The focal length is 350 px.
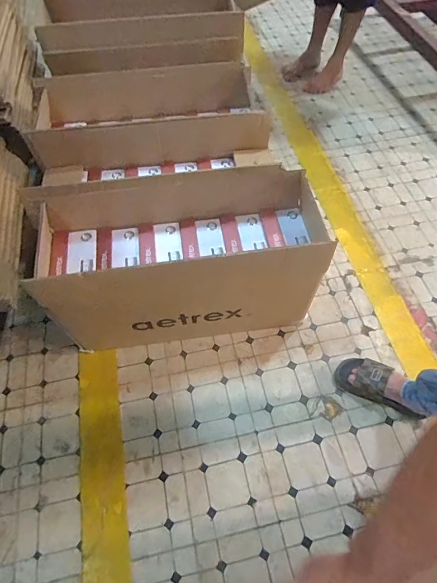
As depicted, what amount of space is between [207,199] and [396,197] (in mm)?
855

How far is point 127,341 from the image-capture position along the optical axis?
3.323 feet

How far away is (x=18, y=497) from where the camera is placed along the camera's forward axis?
0.855 metres

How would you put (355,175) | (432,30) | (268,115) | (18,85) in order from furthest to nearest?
(432,30) → (268,115) → (355,175) → (18,85)

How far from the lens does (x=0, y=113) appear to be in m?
1.010

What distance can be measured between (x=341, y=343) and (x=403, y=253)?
1.403 feet

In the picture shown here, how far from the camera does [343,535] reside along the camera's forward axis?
82.2 centimetres

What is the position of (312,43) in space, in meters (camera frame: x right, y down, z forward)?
(0.506, -1.336, 1.898)

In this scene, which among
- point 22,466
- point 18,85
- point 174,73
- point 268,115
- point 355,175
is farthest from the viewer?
point 268,115

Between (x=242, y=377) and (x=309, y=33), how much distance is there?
2.025 meters

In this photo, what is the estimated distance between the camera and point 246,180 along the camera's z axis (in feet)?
2.784

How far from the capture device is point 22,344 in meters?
1.069

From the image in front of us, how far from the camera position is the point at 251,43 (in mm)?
1962

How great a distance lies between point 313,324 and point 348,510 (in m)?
0.483

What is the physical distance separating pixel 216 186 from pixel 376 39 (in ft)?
5.946

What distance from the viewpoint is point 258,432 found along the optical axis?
3.035 ft

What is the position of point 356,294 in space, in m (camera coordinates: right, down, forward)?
(0.442, 0.008, 1.127)

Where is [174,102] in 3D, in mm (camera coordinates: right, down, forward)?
(-144, -613, 1139)

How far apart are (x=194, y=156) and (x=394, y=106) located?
1.177 metres

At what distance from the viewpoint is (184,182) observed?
32.27 inches

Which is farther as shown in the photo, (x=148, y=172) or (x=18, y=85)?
(x=18, y=85)

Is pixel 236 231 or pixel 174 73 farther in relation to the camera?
pixel 174 73

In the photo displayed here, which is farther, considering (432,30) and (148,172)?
(432,30)
